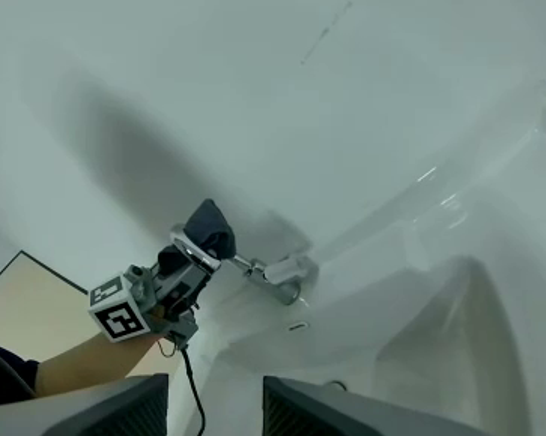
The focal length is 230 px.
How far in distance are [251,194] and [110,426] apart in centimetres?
38.7

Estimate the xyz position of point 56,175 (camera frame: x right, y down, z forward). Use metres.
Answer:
(-0.562, -0.146, 0.442)

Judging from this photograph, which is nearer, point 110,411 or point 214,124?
point 110,411

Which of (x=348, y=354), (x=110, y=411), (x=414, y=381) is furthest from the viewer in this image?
(x=348, y=354)

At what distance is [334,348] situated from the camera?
1.314ft

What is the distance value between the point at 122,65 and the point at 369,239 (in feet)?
1.62

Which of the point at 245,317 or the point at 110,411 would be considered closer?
the point at 110,411

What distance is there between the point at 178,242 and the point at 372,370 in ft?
1.30

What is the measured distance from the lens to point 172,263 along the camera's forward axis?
28.6cm

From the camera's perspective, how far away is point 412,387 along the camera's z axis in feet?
0.90

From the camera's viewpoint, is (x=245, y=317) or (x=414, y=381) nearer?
(x=414, y=381)

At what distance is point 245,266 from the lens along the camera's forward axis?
0.41m

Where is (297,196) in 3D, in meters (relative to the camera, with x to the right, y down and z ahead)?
(0.041, -0.037, 0.396)

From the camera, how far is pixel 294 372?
462 millimetres

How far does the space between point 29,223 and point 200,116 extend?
903 mm

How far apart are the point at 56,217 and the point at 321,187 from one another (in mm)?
804

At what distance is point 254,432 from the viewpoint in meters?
0.38

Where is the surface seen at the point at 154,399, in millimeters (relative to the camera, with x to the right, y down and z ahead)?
(-49, 79, 70)

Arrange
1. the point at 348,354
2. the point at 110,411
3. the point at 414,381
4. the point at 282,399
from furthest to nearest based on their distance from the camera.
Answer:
the point at 348,354, the point at 414,381, the point at 282,399, the point at 110,411

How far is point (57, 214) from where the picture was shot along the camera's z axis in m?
0.54

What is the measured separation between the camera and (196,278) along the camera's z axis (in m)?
0.28

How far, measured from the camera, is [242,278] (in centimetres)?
58.7

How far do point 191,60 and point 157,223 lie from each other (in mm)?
361
